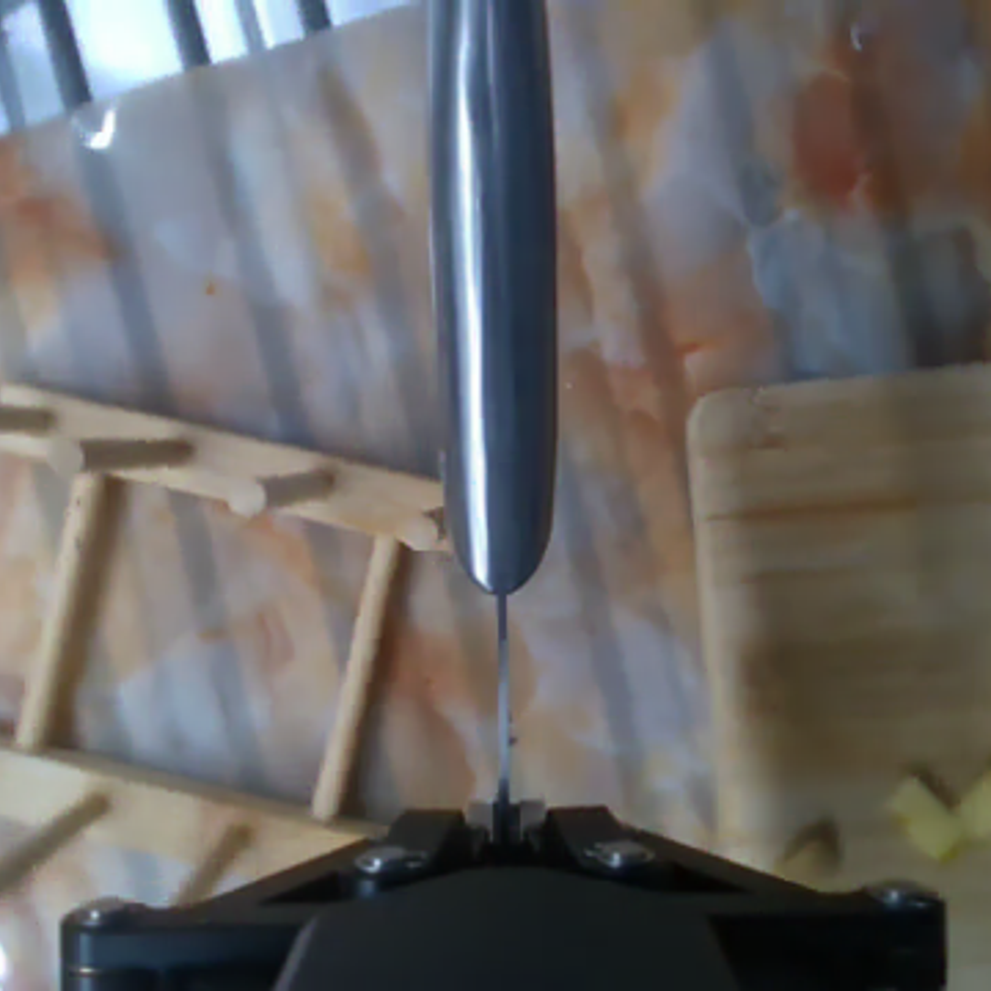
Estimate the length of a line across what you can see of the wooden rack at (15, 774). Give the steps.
Actual size: about 13.4 cm
Opposite edges: (75, 837), (175, 422)
Size in the image = sqrt((175 - 75)^2 + (837 - 422)^2) = 427 px
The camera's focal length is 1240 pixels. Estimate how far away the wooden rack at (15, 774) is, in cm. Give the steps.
Distance from the camera = focal length * actual size / size in the image = 1240 * 13.4 / 427 = 38.9 cm
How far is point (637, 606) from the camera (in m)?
0.395
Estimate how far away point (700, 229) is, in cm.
39.1
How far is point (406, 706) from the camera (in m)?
0.397
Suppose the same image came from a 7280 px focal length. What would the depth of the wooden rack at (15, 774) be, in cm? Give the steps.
Distance from the camera = focal length * actual size / size in the image = 7280 * 13.4 / 427 = 228.5 cm
